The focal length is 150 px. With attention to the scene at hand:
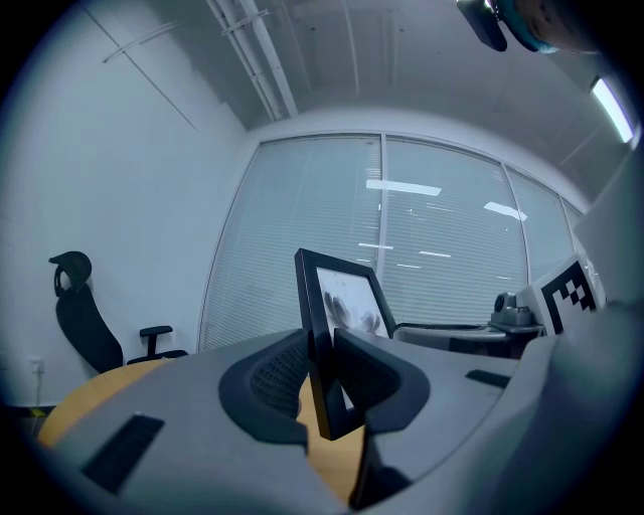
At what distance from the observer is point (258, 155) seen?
1.234m

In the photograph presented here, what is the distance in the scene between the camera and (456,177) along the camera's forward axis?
82.6cm

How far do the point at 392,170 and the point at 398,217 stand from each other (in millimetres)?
378

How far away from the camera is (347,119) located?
1.123 metres

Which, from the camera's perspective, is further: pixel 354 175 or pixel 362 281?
pixel 354 175

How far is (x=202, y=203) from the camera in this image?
3.427ft

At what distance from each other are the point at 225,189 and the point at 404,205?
4.706 feet

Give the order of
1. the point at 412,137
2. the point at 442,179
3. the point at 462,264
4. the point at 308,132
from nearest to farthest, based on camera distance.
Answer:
the point at 462,264, the point at 442,179, the point at 412,137, the point at 308,132

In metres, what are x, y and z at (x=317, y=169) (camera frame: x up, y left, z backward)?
(0.647, 0.042, -1.047)

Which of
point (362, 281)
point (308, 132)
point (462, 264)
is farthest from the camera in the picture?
point (308, 132)

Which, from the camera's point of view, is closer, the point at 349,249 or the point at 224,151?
the point at 349,249

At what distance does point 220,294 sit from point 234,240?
407 mm

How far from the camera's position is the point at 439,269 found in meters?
0.732

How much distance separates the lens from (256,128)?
135.5 cm

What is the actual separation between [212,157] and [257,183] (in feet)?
1.726

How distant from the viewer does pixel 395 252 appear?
799 millimetres

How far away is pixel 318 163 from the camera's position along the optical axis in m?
1.060

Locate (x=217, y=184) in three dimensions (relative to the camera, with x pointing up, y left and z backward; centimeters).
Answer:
(65.3, 96.0, -115.5)

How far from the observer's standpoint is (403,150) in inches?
37.56

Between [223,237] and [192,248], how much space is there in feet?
0.885

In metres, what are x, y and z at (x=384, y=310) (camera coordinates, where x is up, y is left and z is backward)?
(-0.058, -0.066, -0.152)

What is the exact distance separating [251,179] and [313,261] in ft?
4.485

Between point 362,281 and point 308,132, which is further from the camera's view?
point 308,132
